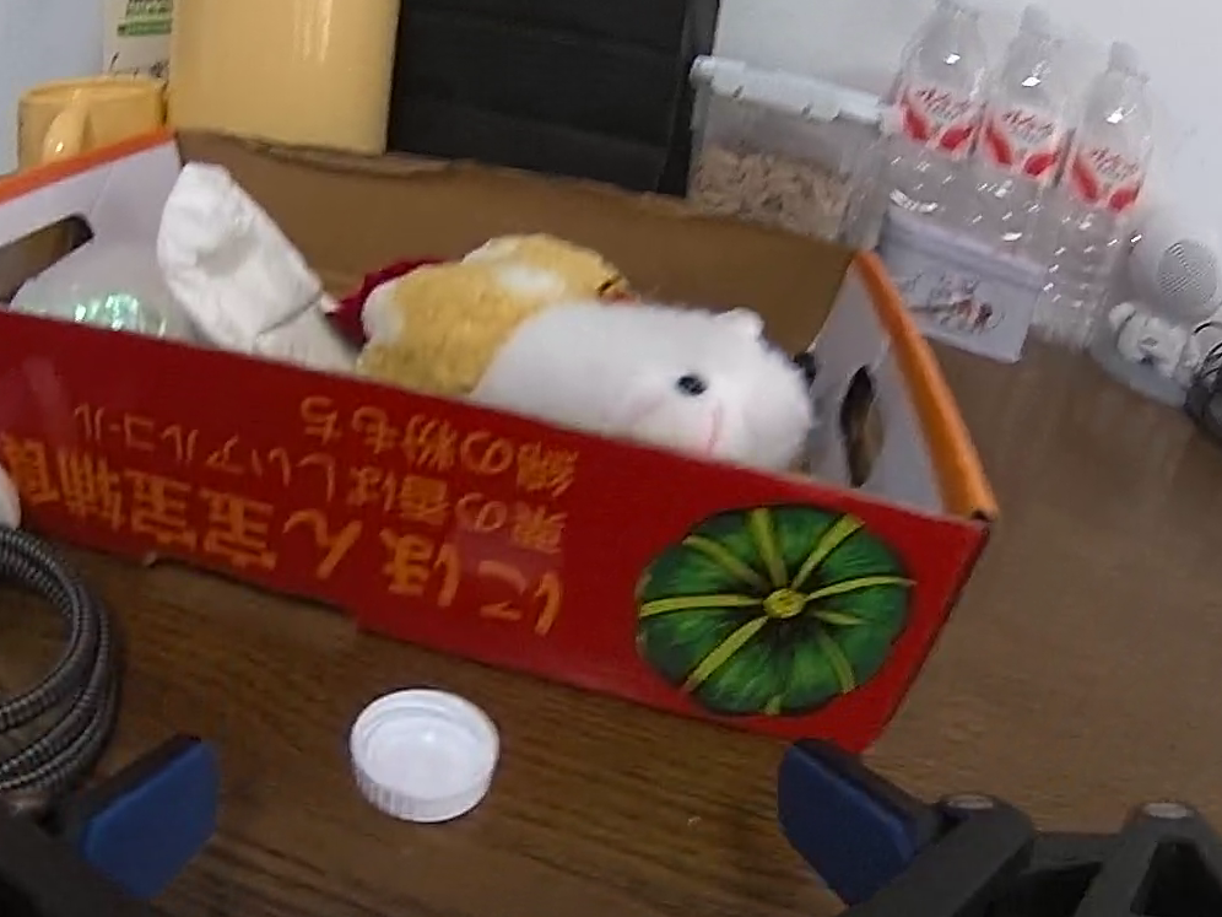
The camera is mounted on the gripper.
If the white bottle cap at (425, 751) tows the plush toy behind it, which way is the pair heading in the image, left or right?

left

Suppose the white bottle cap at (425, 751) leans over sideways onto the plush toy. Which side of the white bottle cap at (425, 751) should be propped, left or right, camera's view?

right

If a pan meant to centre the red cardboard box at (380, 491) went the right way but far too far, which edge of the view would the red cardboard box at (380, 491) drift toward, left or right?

right

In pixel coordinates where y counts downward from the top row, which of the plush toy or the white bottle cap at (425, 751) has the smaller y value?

the plush toy

